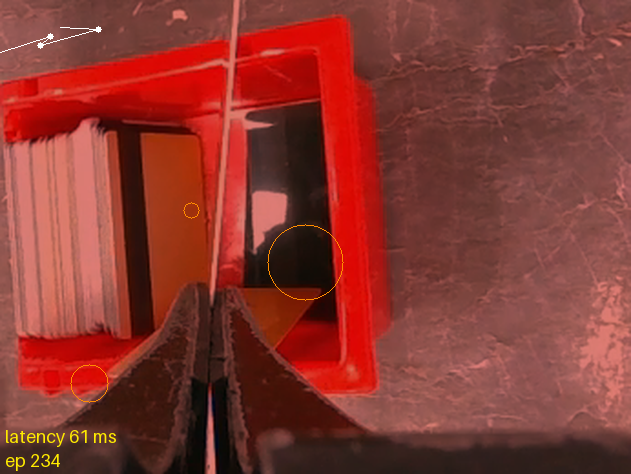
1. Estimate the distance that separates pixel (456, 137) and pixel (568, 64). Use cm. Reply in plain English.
Estimated: 4.8 centimetres.
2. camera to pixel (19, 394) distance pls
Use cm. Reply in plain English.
Somewhere near 36.5 centimetres.
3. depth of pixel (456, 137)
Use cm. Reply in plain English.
Maybe 29.5 centimetres.
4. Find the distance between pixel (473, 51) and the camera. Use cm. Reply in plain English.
About 29.1 centimetres from the camera.
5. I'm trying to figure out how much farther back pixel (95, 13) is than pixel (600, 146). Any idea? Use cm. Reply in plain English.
6.2 centimetres, approximately.
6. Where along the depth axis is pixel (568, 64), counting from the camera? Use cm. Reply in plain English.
Roughly 28.2 centimetres from the viewpoint.
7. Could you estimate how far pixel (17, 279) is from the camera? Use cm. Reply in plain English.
Depth: 29.6 centimetres.
